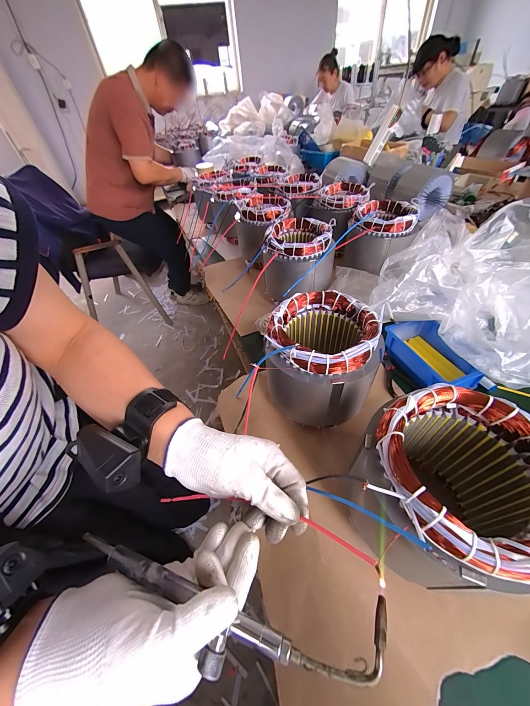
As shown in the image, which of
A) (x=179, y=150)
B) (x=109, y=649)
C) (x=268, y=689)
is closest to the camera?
(x=109, y=649)

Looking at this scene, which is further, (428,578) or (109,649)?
(428,578)

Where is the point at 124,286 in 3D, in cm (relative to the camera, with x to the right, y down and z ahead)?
(-133.8, -62.9, 243.8)

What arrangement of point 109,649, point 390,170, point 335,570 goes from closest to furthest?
point 109,649 → point 335,570 → point 390,170

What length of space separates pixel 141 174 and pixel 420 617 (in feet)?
5.627

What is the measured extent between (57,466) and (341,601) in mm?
367

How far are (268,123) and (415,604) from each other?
2.920 metres

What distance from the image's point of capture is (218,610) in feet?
0.496

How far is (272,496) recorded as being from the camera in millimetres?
209

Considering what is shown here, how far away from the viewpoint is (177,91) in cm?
121.6

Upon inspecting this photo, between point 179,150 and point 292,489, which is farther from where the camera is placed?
point 179,150

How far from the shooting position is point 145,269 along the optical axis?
163.9 centimetres

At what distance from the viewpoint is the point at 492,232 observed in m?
0.501

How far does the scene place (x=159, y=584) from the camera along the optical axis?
0.177m

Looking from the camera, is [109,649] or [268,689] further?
[268,689]

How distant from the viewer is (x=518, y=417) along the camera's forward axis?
22.3 cm

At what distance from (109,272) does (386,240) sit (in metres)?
1.655

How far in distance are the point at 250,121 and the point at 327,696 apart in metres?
2.952

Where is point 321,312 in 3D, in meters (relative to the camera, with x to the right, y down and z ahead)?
(0.085, -0.062, 0.387)

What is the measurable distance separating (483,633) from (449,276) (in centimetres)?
44.7

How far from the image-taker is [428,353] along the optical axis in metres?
0.498

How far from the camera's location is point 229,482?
0.207 meters

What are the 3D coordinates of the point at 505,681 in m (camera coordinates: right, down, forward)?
(0.212, 0.290, 0.226)
